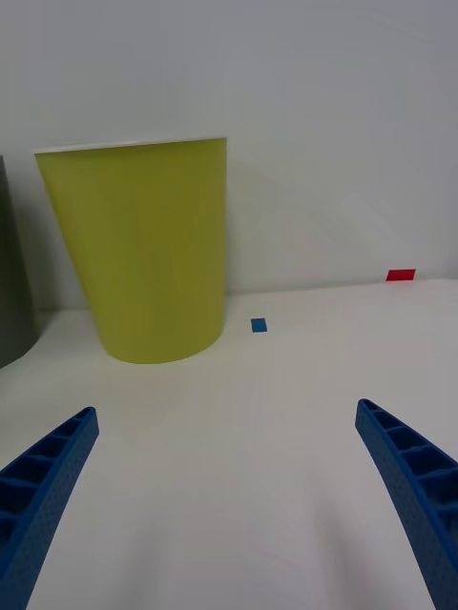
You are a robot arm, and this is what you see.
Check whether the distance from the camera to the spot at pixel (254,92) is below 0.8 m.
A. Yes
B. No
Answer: A
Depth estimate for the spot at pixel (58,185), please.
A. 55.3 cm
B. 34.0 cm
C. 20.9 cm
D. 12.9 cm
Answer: B
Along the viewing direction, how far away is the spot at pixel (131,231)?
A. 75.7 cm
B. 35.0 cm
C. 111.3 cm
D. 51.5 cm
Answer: B
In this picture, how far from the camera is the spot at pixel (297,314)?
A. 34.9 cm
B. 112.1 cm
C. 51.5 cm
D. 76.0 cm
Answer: C
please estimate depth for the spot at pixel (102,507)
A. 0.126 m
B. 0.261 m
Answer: B
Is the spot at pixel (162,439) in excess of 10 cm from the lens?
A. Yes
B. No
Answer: A
